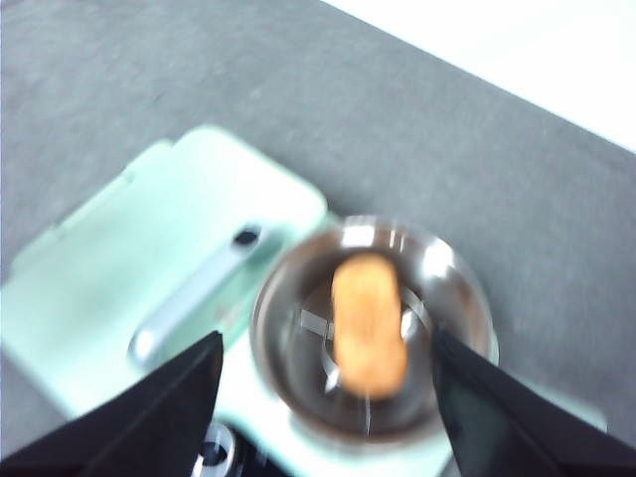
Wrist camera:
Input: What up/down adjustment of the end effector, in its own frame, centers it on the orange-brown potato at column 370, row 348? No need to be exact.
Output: 10 cm down.
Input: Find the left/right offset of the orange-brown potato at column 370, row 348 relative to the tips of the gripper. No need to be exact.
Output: 3 cm to the right.
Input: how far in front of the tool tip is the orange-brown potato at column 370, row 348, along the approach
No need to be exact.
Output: 13 cm.
